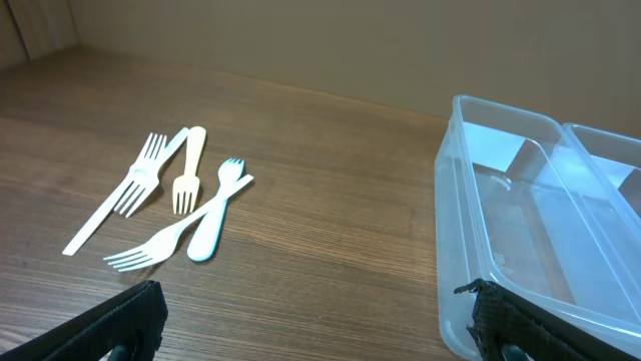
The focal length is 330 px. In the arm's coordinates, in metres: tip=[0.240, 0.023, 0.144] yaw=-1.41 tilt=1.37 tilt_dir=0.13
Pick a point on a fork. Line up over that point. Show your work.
Fork: at (152, 252)
Going straight down, the gripper lands: below the picture
Offset right in the picture ~ -0.122 m
Offset up in the picture ~ 0.128 m
Picture right, in the arm's axes = (cos(yaw), sin(yaw)) = (cos(-1.41), sin(-1.41)) = (0.160, -0.987)
Picture up, in the arm's axes = (-sin(yaw), cos(yaw)) = (0.987, 0.160)
Move = offset right * picture right + offset up * picture up = -0.122 * (0.160, -0.987) + 0.128 * (0.987, 0.160) = (0.107, 0.141) m
New position = tip + move = (0.240, 0.023) + (0.107, 0.141) = (0.347, 0.164) m
Length of the move = sqrt(0.107**2 + 0.141**2) = 0.177 m
Lined up before moving (within 0.02 m)? 0.177 >= 0.02, so no
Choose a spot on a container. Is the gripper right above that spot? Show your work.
Container: at (535, 234)
Going straight down, the gripper lands: below the picture
Offset right in the picture ~ 0.282 m
Offset up in the picture ~ 0.208 m
Picture right, in the arm's axes = (cos(yaw), sin(yaw)) = (cos(-1.41), sin(-1.41)) = (0.160, -0.987)
Picture up, in the arm's axes = (-sin(yaw), cos(yaw)) = (0.987, 0.160)
Move = offset right * picture right + offset up * picture up = 0.282 * (0.160, -0.987) + 0.208 * (0.987, 0.160) = (0.250, -0.245) m
New position = tip + move = (0.240, 0.023) + (0.250, -0.245) = (0.490, -0.222) m
Length of the move = sqrt(0.250**2 + (-0.245)**2) = 0.350 m
Lined up (within 0.02 m)? 0.350 >= 0.02, so no
